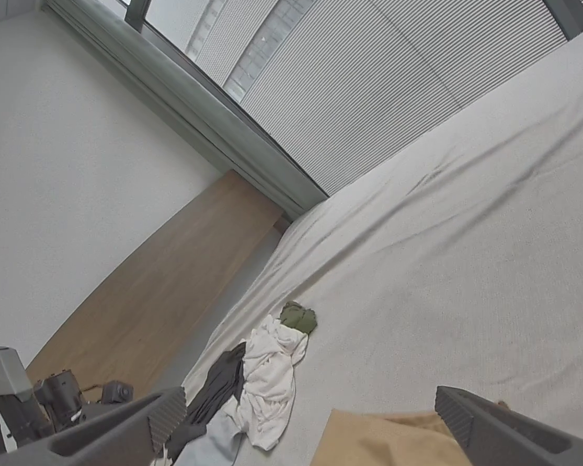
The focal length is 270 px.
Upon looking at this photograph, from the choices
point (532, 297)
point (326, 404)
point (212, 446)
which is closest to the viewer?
point (532, 297)

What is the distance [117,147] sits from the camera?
122.8 centimetres

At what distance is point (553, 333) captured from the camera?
168 millimetres

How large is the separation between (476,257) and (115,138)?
5.141ft

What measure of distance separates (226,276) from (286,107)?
857 mm

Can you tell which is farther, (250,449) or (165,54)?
(165,54)

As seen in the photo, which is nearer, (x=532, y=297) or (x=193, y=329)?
(x=532, y=297)

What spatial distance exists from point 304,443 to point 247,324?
49.6 centimetres

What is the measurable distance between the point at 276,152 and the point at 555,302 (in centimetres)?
132.2

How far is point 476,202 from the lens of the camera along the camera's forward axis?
0.397 m

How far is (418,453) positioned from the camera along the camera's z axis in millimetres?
164

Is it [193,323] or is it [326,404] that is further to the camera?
[193,323]

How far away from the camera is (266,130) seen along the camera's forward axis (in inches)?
55.73

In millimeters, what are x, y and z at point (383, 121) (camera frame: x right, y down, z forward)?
(398, -494, 1119)

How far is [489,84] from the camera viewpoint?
0.823 metres

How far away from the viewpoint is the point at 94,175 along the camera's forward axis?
1.107 m

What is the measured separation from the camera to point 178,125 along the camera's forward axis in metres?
1.434

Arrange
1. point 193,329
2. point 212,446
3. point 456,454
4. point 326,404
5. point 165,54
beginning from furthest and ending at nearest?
point 165,54 → point 193,329 → point 212,446 → point 326,404 → point 456,454

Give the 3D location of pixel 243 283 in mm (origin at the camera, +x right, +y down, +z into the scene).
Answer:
(-222, 230, 1234)

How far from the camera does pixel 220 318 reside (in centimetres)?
109.1

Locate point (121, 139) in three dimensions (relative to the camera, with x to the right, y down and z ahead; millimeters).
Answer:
(-881, -491, 1255)

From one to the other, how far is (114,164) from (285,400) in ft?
4.292

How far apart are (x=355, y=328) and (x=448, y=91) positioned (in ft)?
3.349
